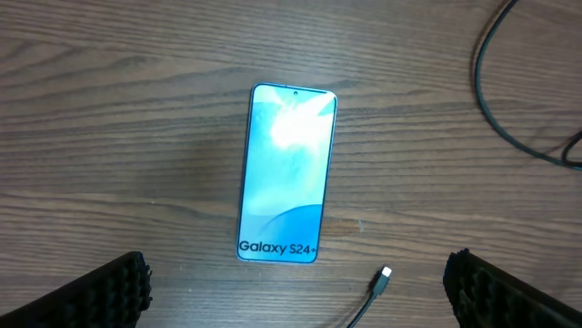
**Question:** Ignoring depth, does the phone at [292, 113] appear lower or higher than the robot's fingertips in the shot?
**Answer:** higher

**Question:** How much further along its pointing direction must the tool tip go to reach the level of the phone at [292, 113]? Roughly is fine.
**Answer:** 18 centimeters

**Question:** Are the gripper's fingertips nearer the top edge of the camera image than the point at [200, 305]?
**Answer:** yes

